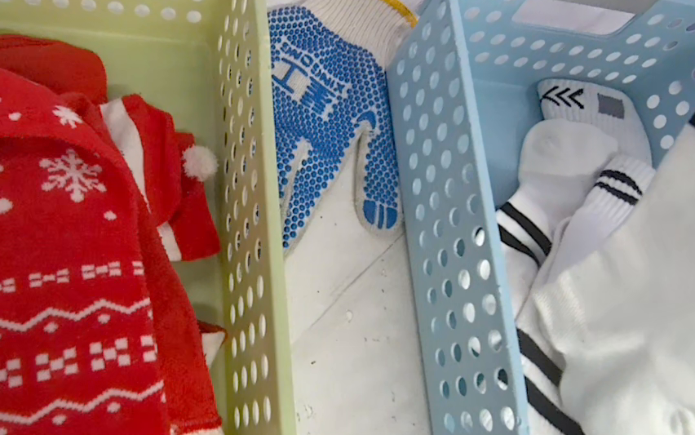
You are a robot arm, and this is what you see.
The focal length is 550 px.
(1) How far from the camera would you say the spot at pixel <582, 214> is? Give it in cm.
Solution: 31.6 centimetres from the camera.
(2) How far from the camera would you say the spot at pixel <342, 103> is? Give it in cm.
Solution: 35.1 centimetres from the camera.
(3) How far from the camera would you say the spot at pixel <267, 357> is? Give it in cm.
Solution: 20.6 centimetres from the camera.
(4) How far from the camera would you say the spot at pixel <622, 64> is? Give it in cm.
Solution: 41.4 centimetres from the camera.
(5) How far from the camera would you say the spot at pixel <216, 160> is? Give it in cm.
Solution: 28.6 centimetres from the camera.
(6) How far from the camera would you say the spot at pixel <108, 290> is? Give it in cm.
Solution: 17.3 centimetres from the camera.
